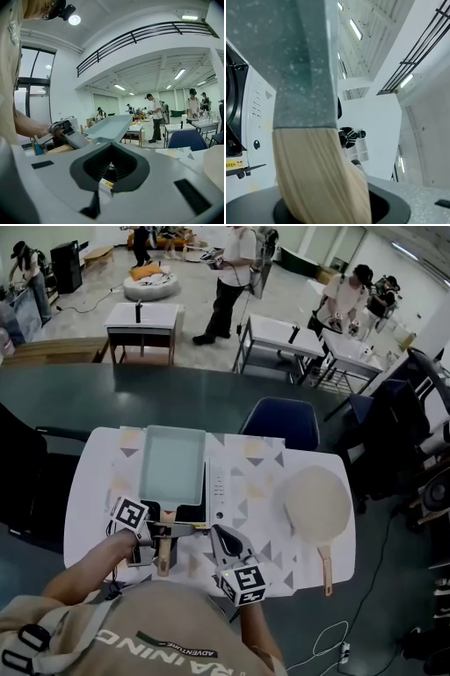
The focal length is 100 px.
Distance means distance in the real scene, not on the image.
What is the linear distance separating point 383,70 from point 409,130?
4.84 meters

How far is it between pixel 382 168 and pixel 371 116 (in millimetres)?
1740

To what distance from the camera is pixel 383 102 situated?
11.631ft

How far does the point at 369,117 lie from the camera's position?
3297 millimetres

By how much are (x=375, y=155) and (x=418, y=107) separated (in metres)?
3.86

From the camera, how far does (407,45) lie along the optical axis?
1.56 metres

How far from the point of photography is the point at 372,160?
2837 mm

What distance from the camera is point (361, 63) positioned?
3.48 metres

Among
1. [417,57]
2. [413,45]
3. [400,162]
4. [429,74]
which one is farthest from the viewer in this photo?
[400,162]

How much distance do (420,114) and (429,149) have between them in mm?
1879

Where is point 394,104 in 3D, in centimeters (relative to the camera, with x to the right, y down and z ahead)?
(208.0, -29.8, 355.4)

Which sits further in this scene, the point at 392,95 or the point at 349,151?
the point at 392,95

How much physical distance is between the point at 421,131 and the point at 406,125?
1.09m

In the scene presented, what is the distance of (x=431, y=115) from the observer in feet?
12.42

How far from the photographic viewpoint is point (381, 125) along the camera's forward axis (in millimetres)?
3239

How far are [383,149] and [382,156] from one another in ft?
0.72

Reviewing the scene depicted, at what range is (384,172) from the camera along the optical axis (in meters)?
2.75

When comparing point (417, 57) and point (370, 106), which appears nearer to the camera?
point (417, 57)

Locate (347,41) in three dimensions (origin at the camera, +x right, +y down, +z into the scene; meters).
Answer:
(0.395, -3.207, 4.256)

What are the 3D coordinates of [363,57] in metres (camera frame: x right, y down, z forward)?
(0.873, -1.983, 3.470)

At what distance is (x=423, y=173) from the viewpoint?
4.05 meters

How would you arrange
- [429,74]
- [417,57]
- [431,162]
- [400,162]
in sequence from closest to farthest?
[417,57] < [429,74] < [431,162] < [400,162]
